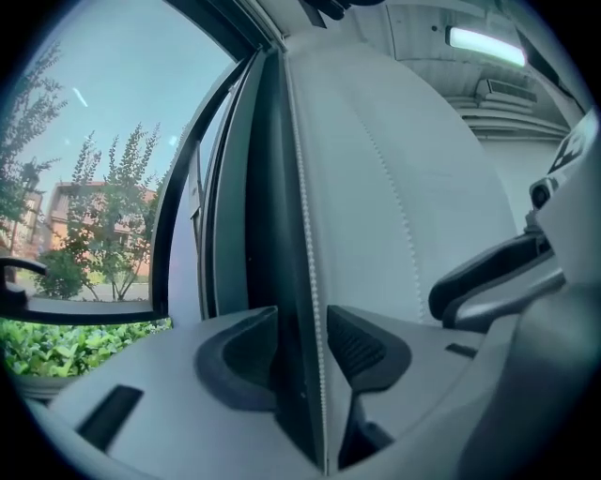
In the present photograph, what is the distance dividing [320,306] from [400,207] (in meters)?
0.124

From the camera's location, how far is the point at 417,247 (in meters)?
0.106

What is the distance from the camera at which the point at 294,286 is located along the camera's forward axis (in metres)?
0.115

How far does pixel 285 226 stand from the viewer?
12.8 centimetres

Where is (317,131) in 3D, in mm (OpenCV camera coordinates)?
(23, -150, 169)

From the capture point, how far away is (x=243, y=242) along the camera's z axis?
12.2cm

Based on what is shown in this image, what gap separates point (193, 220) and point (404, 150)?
0.868 feet

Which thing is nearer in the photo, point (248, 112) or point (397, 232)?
point (397, 232)

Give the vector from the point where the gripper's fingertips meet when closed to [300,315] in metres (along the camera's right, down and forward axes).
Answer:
(-0.008, 0.011, 0.000)

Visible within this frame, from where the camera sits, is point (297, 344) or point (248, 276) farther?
point (248, 276)

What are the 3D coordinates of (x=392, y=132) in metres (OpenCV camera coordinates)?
(0.107, -0.124, 0.124)

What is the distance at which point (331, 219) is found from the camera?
5.71 inches

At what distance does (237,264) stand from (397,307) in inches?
5.92

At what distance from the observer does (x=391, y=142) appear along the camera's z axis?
125 mm

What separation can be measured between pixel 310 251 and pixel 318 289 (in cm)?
4.0

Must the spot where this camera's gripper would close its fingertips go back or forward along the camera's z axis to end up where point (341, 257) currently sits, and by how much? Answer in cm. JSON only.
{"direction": "forward", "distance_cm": 2.6}

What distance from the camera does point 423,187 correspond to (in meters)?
0.107

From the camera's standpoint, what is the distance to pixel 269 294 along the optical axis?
0.411 feet

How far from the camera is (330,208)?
148mm

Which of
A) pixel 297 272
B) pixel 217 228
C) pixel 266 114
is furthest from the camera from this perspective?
pixel 266 114

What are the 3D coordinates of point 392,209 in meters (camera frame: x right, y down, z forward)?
(0.087, -0.028, 0.120)

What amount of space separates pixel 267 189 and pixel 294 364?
6.73 inches

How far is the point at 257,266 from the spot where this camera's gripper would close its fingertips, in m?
0.059

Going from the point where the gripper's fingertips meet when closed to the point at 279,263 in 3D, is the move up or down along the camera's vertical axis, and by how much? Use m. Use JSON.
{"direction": "up", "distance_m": 0.031}

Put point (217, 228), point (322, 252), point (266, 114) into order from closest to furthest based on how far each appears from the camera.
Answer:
point (217, 228) → point (322, 252) → point (266, 114)

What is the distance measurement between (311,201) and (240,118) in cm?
14.0
